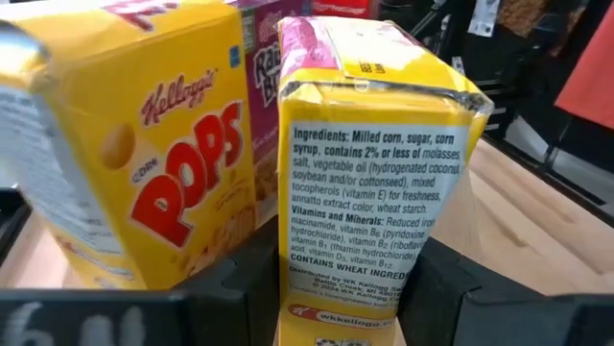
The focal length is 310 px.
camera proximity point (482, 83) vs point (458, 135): Point (458, 135).
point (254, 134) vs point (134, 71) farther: Point (254, 134).
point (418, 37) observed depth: 58.5 cm.
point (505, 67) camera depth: 76.9 cm.
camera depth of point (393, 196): 6.5 cm.
